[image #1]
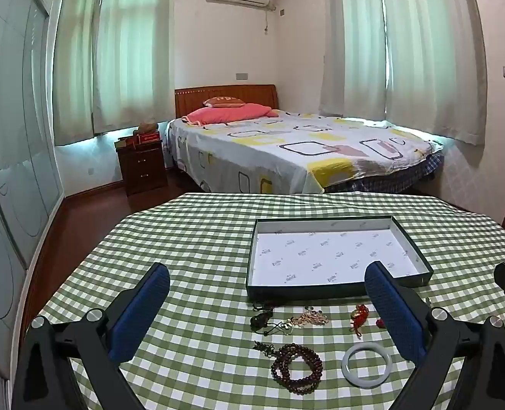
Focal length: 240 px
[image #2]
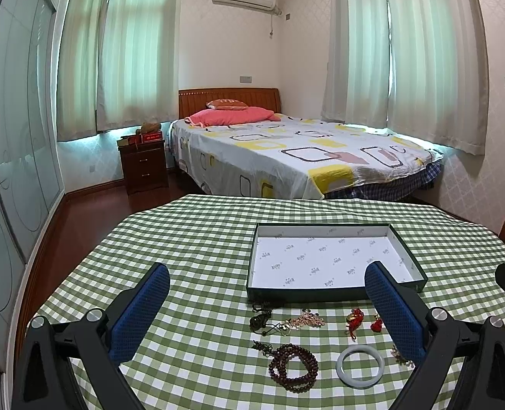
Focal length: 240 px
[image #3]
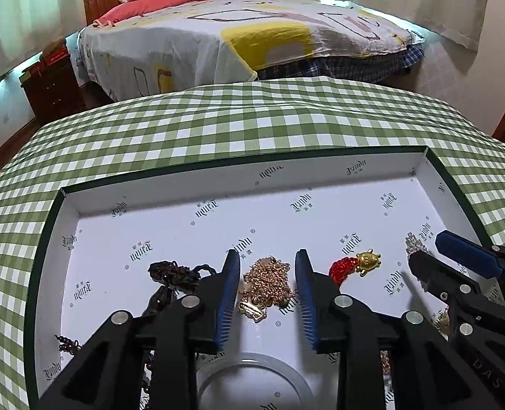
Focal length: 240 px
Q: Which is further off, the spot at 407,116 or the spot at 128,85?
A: spot at 128,85
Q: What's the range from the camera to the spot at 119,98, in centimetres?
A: 90
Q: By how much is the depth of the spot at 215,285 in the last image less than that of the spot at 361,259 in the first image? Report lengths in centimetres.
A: 33
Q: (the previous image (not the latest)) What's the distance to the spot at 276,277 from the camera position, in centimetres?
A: 43
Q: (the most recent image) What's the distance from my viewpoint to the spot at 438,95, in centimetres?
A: 107
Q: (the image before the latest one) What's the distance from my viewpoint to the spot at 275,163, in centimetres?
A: 92
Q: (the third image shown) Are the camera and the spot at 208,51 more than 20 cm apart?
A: yes
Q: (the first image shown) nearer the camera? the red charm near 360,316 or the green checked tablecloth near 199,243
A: red charm
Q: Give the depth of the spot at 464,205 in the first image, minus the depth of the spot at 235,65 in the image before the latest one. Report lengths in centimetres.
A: -128
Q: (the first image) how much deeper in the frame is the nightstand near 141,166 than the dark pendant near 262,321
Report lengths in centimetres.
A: 178
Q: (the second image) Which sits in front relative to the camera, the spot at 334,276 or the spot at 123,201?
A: spot at 334,276
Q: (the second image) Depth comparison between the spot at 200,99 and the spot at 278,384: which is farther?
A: spot at 200,99
